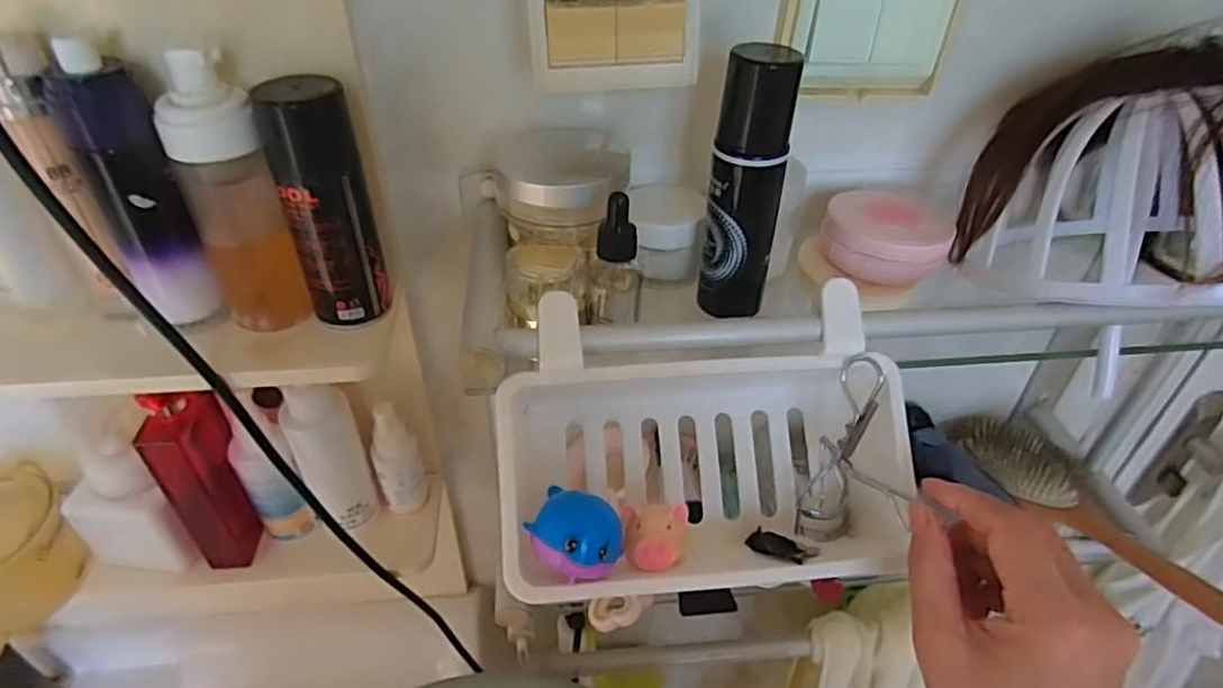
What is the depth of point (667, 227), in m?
0.400
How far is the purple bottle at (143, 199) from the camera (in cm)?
35.8
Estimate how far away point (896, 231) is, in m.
0.397
